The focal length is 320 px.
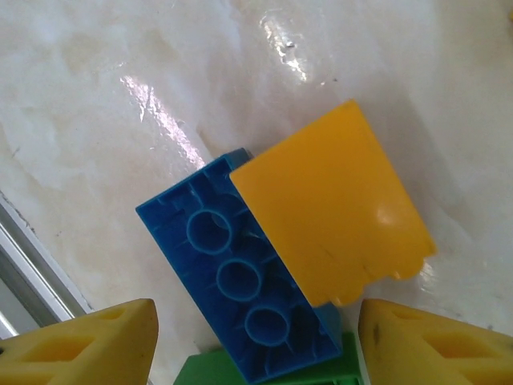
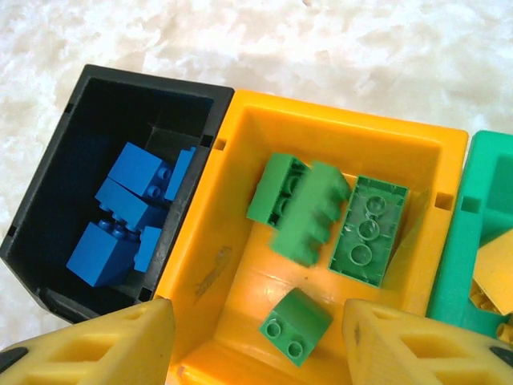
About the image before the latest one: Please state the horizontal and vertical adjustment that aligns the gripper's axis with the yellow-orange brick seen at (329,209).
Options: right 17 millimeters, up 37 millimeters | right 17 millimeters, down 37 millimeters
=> right 17 millimeters, up 37 millimeters
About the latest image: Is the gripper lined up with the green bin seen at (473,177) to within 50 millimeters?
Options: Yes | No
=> No
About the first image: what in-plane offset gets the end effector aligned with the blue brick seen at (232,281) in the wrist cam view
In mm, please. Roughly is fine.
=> Left 8 millimeters, up 10 millimeters.
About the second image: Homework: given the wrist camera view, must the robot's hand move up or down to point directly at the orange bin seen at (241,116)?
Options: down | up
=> up
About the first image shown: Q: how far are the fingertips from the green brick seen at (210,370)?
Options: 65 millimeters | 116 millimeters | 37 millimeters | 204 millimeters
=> 37 millimeters
